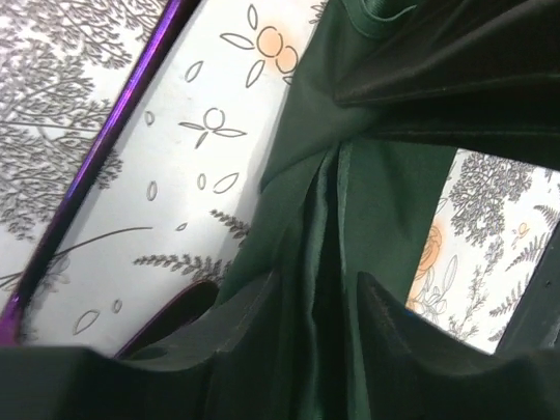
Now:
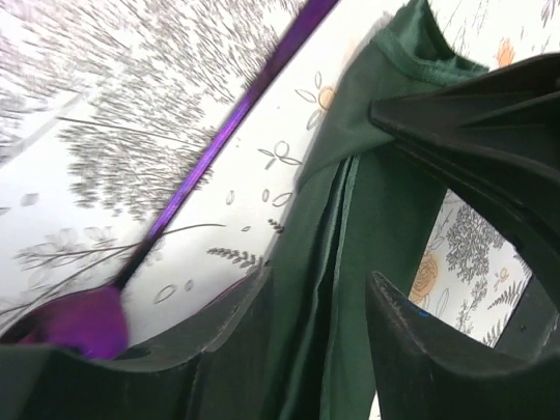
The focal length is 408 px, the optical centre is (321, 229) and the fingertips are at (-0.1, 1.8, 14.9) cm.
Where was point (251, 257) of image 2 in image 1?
[195, 260]
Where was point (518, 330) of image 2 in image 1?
[542, 287]
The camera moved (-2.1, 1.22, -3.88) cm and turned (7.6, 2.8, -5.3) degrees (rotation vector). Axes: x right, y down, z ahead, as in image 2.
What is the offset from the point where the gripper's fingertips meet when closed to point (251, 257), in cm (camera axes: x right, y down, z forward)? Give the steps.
Same point in image 1: (195, 260)
Lens distortion: small
Without the rotation = (195, 260) rotated by (-7.6, -2.8, 5.3) degrees = (165, 303)
Disparity in x = 165 − 251 = -86 px
Pixels from centre = 165 − 321 = -156 px
Depth = (focal length × move right − pixels from centre × move ahead) / disparity = (408 × (-2.1) − (-156) × (-3.88)) / (-86) = (-856.8 − 605.28) / (-86) = -1462.08 / (-86) = 17.0 cm
Right of the camera = (x − centre x) × depth / focal length = (251 − 321) × 17.0 / 408 = -2.9 cm
Down from the camera = (y − centre y) × depth / focal length = (257 − 229) × 17.0 / 408 = 1.2 cm
Offset = (right, down, depth) − fingertips = (-2.9, 1.2, 17.0) − (-0.1, 1.8, 14.9) = (-2.8, -0.6, 2.1) cm
Would closing now pinch that exact spot? no
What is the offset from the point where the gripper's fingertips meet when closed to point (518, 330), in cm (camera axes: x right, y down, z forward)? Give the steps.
Same point in image 1: (542, 287)
Lens distortion: small
Without the rotation = (542, 287) rotated by (-7.6, -2.8, 5.3) degrees = (514, 361)
Disparity in y = 361 − 330 = 31 px
Pixels from centre = 361 − 229 = 132 px
Depth = (focal length × move down − pixels from centre × move ahead) / disparity = (408 × 1.22 − 132 × (-3.88)) / 31 = (497.76 − (-512.16)) / 31 = 1009.92 / 31 = 32.6 cm
Right of the camera ≈ 15.9 cm
Down from the camera ≈ 8.1 cm
Offset = (right, down, depth) − fingertips = (15.9, 8.1, 32.6) − (-0.1, 1.8, 14.9) = (16.0, 6.3, 17.7) cm
Would closing now pinch that exact spot? no
